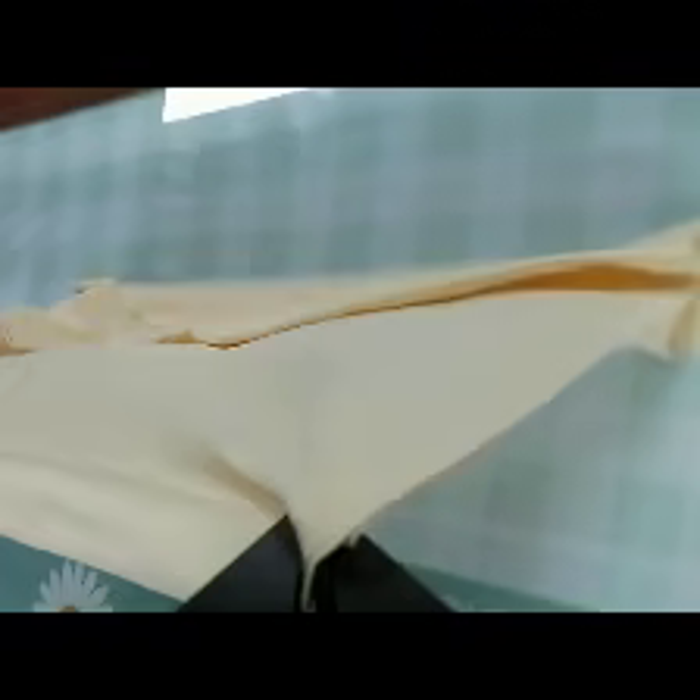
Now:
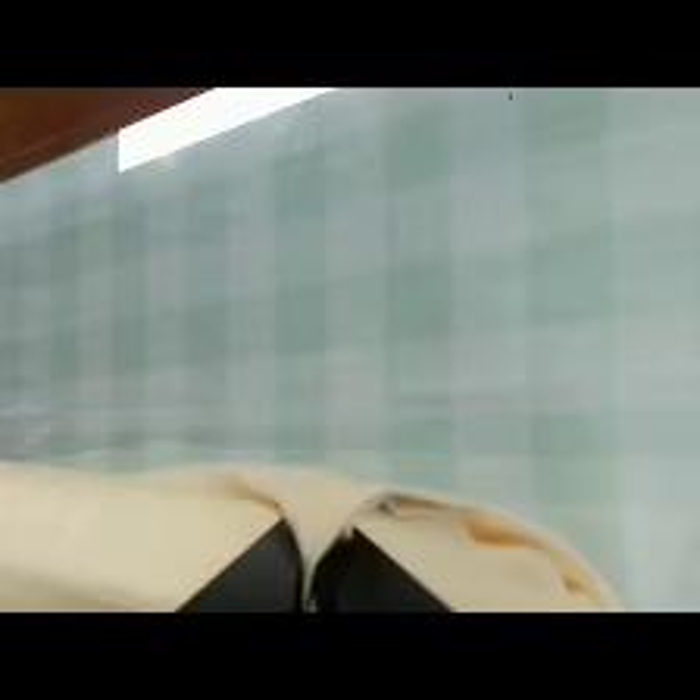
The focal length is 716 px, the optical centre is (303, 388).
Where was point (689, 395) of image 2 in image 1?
out of view
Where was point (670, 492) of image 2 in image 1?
out of view
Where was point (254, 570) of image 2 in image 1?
on the gripper
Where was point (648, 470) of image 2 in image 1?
out of view
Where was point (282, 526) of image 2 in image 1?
on the gripper
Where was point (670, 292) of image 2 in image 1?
out of view
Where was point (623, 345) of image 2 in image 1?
out of view
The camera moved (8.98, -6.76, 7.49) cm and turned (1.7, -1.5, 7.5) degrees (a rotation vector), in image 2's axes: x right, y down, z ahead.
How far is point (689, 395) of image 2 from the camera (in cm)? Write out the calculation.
Match in image 1: out of view, so can't triangulate
Estimated depth ≈ 30.7 cm
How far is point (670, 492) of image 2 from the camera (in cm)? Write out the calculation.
Match in image 1: out of view, so can't triangulate
Estimated depth ≈ 31.0 cm
